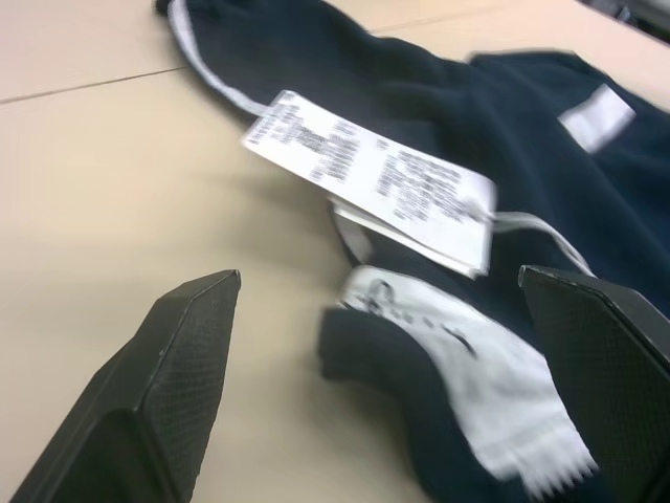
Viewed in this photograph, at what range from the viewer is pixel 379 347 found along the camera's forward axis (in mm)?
116

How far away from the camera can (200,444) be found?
7.4 centimetres

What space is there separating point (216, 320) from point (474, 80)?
0.25 m

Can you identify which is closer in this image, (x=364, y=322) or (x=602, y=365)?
(x=602, y=365)

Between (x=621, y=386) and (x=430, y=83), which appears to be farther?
(x=430, y=83)

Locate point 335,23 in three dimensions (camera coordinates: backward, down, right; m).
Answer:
(-0.289, -0.162, 0.000)

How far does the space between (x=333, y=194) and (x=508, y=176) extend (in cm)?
9.2

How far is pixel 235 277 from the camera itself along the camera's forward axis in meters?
0.10

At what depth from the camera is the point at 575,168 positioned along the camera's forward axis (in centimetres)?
21.8

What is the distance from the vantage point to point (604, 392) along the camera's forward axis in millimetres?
70

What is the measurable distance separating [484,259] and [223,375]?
11.0cm

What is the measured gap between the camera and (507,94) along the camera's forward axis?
0.26 m

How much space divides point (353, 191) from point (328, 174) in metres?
0.01

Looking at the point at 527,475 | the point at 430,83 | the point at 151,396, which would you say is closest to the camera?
the point at 151,396

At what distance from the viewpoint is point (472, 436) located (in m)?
0.12

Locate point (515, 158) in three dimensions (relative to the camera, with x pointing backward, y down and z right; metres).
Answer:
(-0.199, -0.046, 0.087)

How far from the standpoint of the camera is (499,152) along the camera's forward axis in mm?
201

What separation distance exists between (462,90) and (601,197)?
10.2 cm

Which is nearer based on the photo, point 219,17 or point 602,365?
point 602,365

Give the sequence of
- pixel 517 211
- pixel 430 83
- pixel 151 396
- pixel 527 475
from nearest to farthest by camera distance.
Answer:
pixel 151 396, pixel 527 475, pixel 517 211, pixel 430 83

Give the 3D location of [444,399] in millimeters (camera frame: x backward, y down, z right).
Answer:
(-112, 40, 30)

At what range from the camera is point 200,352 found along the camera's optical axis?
74 millimetres

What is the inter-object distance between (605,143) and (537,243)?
17.2cm
